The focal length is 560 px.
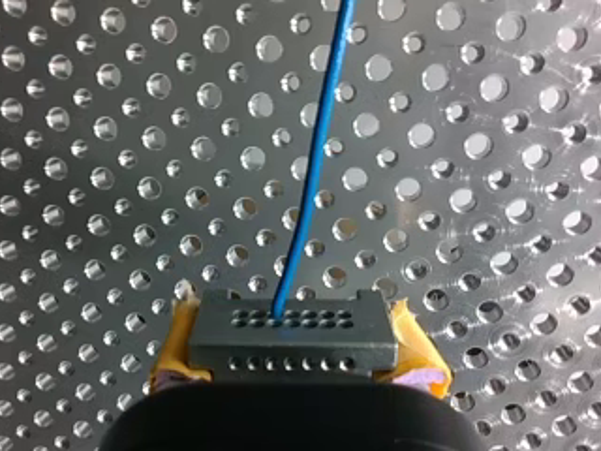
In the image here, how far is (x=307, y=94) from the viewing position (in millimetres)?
209

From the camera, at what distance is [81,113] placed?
223 millimetres

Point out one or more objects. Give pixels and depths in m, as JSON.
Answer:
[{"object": "table", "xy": [25, 188], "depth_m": 0.235}, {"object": "connector", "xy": [293, 331], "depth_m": 0.118}]

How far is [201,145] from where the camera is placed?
220mm

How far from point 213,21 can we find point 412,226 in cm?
10.6

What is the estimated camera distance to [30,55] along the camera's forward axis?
8.65 inches

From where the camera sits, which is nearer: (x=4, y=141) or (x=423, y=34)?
(x=423, y=34)

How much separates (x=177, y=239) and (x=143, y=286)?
2.8 cm

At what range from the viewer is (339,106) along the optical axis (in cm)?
20.9

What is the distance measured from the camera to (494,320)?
221mm

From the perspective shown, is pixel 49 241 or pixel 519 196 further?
pixel 49 241

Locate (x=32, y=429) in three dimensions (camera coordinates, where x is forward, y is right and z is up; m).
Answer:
(0.265, -0.128, -0.097)

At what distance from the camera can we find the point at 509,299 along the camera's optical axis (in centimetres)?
21.8

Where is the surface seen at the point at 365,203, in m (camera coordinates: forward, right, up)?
(0.216, 0.025, 0.008)

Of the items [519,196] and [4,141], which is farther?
[4,141]

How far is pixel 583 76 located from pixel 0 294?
0.249 metres

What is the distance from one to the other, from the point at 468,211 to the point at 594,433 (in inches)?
4.10

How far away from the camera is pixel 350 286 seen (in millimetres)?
225
